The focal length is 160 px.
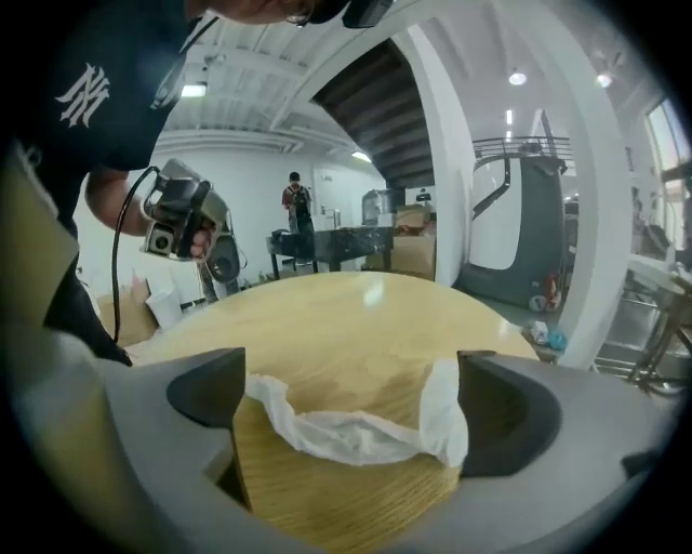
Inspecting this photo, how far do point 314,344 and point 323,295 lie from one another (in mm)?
153

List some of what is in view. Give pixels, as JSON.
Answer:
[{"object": "tissue", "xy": [357, 433]}]

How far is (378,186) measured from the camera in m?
4.502

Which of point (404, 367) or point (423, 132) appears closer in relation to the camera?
point (404, 367)

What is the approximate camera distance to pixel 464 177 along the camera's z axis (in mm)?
1160

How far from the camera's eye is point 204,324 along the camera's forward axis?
0.828 ft

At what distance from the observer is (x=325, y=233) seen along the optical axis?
67.9cm

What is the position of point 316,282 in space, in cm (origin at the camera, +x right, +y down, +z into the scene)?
(-7.5, 1.6, 43.1)

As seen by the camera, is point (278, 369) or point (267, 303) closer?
point (278, 369)

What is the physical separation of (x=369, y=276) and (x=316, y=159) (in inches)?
146.81

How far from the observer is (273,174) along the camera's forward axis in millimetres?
2590

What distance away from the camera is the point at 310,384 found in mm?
139

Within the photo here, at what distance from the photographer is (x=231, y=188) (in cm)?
219.1

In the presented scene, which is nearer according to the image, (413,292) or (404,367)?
(404,367)

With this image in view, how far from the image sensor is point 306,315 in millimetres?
269

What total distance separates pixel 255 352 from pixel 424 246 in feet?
3.640

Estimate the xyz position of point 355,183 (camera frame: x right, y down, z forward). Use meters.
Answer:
(0.280, -2.427, 3.915)

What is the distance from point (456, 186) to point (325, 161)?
3.266 meters
